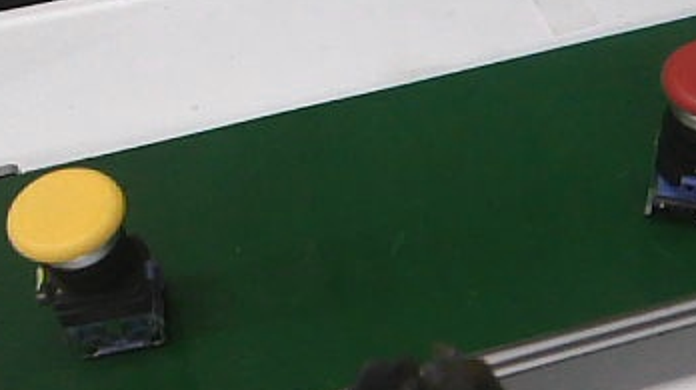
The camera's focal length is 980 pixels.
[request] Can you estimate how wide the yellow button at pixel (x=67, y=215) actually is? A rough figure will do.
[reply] 4 centimetres.
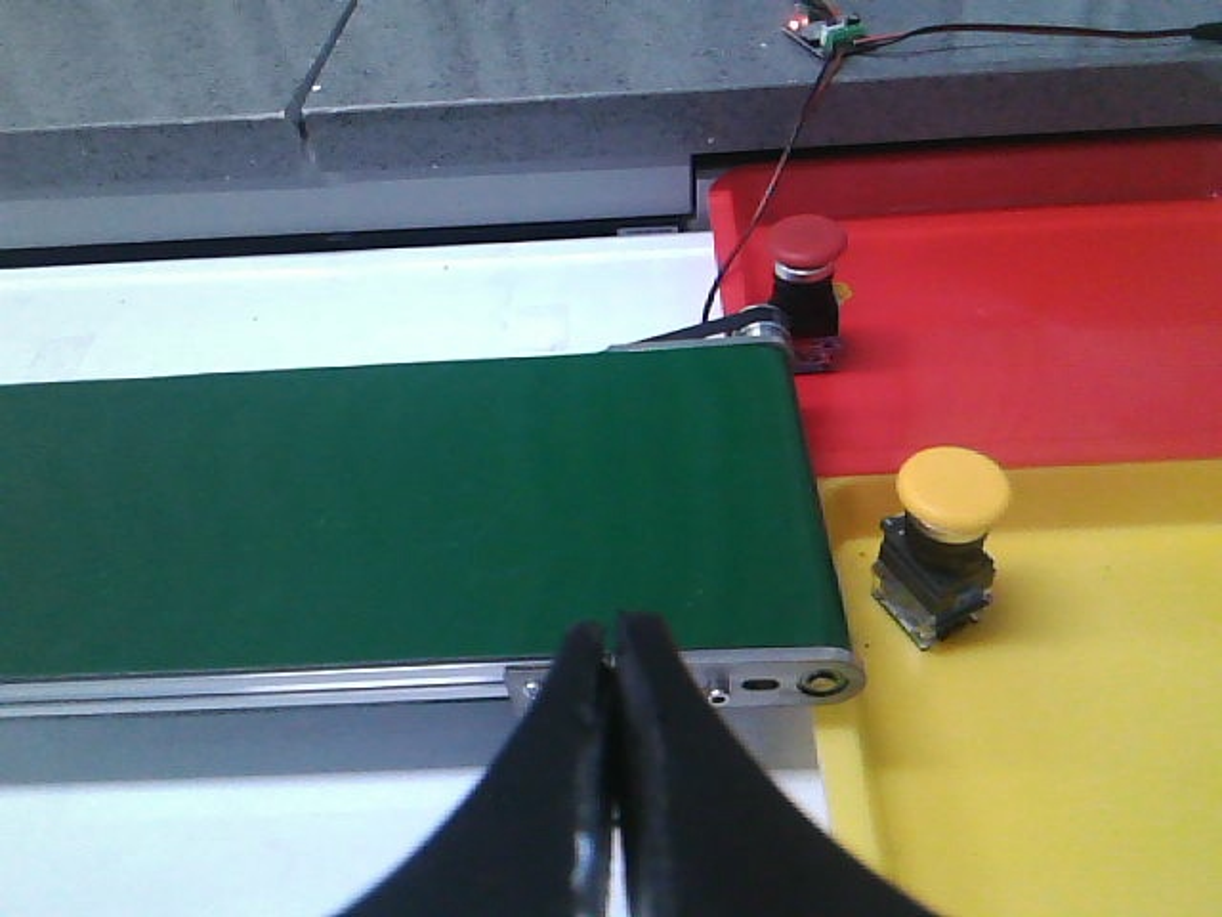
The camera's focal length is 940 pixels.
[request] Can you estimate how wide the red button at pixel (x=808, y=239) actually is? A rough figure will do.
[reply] 4 centimetres.
